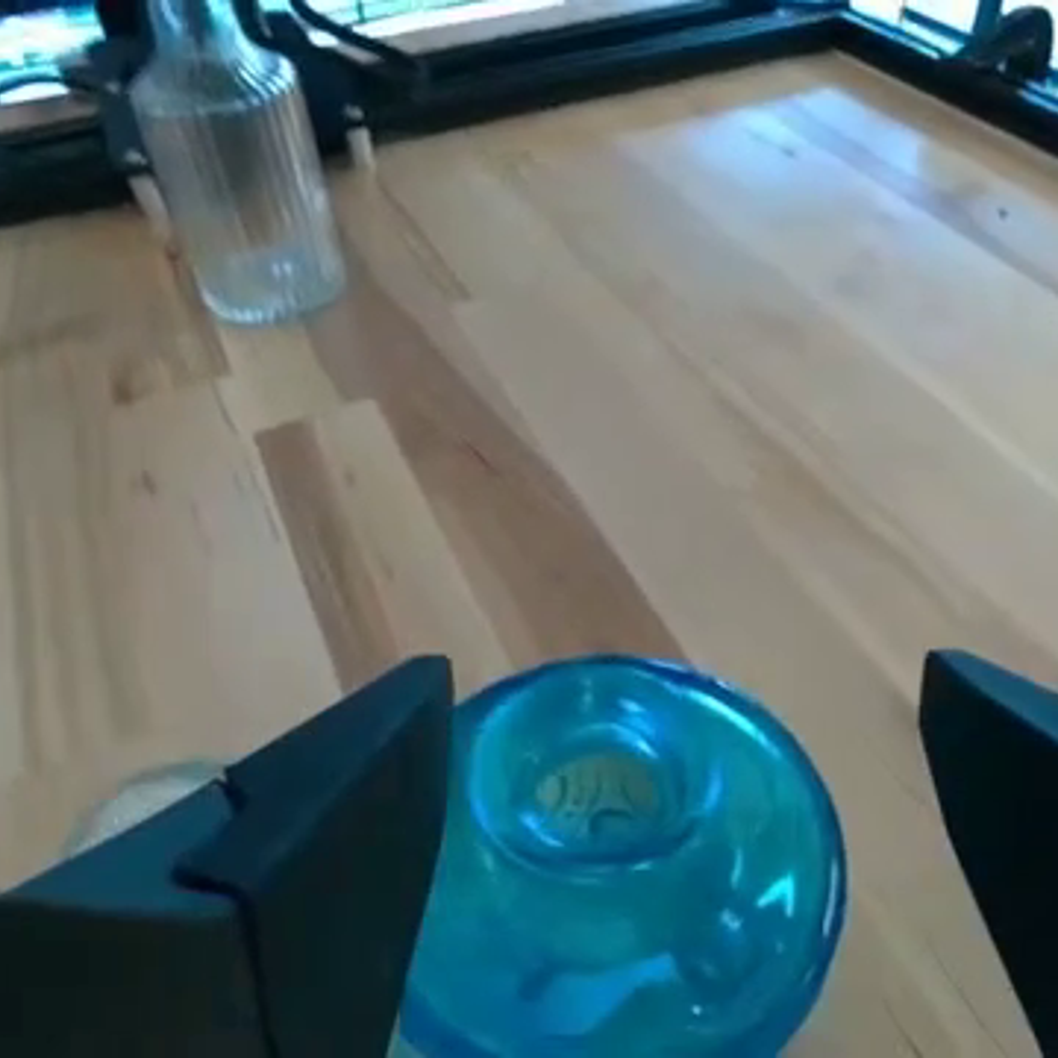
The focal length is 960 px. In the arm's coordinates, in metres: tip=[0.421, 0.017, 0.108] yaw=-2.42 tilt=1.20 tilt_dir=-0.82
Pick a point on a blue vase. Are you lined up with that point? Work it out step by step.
Blue vase: at (630, 930)
Where the gripper would land, going straight down: (698, 834)
Offset right in the image ≈ -0.009 m
Offset up in the image ≈ -0.011 m
Image right, in the arm's axes = (cos(yaw), sin(yaw)) = (cos(-2.42), sin(-2.42)) = (-0.751, -0.661)
Image up, in the arm's axes = (-sin(yaw), cos(yaw)) = (0.661, -0.751)
Move = offset right · image right + offset up · image up = -0.009 · (-0.751, -0.661) + (-0.011) · (0.661, -0.751) = (-0.001, 0.014) m
New position = tip + move = (0.421, 0.017) + (-0.001, 0.014) = (0.420, 0.031) m
Distance to move = √((-0.001)² + 0.014²) = 0.014 m
Lined up (within 0.02 m)? 0.014 < 0.02, so yes
